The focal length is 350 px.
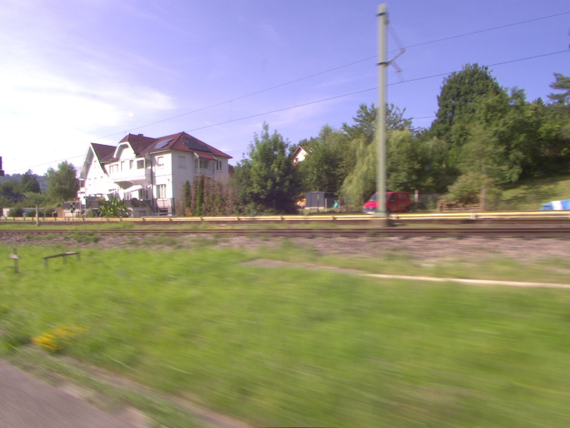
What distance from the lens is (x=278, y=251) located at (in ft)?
27.7

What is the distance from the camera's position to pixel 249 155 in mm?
30800

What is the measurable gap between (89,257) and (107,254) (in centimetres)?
73

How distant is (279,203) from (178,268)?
23135 millimetres

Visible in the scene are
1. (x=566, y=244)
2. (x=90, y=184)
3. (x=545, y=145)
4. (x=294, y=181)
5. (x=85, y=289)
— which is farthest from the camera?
(x=90, y=184)

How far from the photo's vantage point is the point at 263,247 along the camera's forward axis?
873cm

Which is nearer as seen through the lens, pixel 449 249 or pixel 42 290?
pixel 42 290

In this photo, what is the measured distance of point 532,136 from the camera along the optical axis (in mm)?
35660

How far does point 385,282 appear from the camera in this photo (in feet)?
18.5

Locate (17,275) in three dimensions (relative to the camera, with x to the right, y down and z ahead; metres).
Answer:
(-6.30, 1.41, 8.44)

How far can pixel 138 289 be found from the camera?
5861mm

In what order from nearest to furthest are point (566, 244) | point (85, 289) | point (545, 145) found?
point (85, 289)
point (566, 244)
point (545, 145)

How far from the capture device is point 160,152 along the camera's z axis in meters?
47.6

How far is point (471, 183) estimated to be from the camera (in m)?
22.7

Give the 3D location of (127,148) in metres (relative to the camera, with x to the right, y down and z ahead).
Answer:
(-22.56, -9.01, 50.96)

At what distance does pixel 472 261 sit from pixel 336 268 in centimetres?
261

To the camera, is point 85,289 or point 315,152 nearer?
point 85,289

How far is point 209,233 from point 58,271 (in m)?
4.48

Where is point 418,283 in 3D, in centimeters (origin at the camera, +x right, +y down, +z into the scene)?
(209, 105, 539)

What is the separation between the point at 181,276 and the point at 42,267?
544 cm

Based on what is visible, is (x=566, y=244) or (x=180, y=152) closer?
(x=566, y=244)

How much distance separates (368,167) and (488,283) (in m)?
28.9

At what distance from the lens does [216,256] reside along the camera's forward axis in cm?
814
